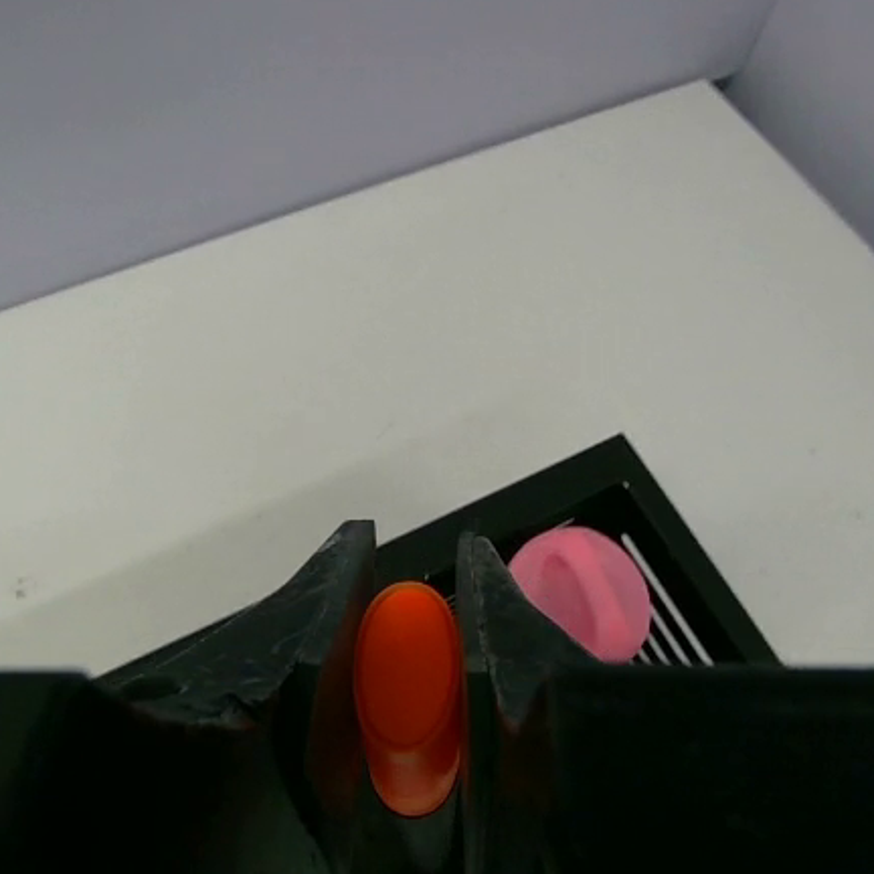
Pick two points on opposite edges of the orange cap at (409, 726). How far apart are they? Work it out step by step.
Real size ~ 3.3 cm
Edge pixels: (405, 581), (413, 816)
Apparent size = sqrt((413 - 405)**2 + (816 - 581)**2) = 235 px
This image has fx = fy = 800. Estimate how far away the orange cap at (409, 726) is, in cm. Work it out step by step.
Depth = focal length * real size / apparent size = 800 * 3.3 / 235 = 11.2 cm
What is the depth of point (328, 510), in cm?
37.4
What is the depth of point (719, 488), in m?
0.409
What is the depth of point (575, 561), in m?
0.209
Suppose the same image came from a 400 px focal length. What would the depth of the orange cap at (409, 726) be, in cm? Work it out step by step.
Depth = focal length * real size / apparent size = 400 * 3.3 / 235 = 5.6 cm
